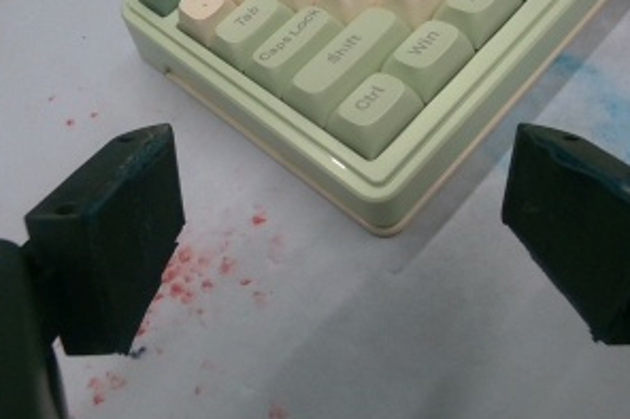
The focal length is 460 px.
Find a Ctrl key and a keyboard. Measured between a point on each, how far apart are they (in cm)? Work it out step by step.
Ctrl key: at (373, 113), depth ~ 12.3 cm
Keyboard: at (360, 39), depth ~ 13.7 cm
Gap in the image plane ~ 2.4 cm
Depth gap = 13.7 - 12.3 = 1.4 cm
Straight-line distance = sqrt(gap in the image plane**2 + depth gap**2) = sqrt(2.4**2 + 1.4**2) = 2.8 cm
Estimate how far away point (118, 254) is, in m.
0.077
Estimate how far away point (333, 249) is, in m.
0.139
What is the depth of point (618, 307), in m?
0.075
